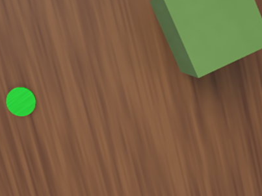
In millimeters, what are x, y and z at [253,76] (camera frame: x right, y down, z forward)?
(86, -15, 295)

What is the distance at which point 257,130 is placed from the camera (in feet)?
0.98

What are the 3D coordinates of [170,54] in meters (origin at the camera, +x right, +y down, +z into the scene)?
(0.028, -0.030, 0.291)

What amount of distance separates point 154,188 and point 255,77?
0.351 feet

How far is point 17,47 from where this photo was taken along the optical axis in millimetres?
286

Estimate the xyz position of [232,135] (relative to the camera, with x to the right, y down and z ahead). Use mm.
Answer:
(73, 27, 300)

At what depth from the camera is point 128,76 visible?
11.47 inches

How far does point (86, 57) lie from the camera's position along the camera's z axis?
0.29 metres

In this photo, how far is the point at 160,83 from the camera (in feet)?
0.96

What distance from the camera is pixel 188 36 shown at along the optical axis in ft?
0.75

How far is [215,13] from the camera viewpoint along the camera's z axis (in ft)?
0.75

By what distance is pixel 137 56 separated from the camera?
0.29m

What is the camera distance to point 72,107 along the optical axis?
0.959ft
